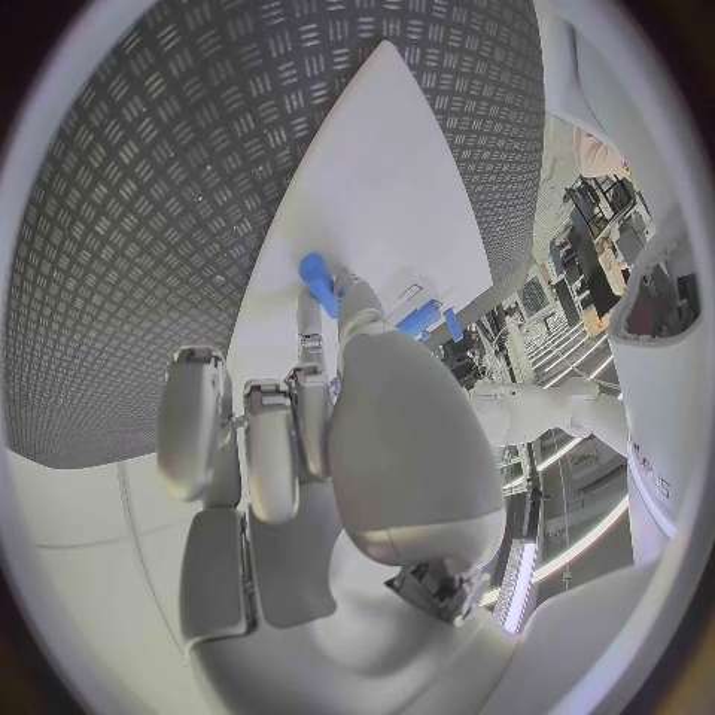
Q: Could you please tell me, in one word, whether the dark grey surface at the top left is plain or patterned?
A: Patterned
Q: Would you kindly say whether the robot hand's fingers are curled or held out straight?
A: The robot hand's fingers are curled.
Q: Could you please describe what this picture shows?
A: A grey robot hand holds a blue object over a white surface beside a dark textured one, with more blue pieces nearby and a cluttered indoor space in the background.
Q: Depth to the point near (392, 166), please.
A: 7.7 centimeters.
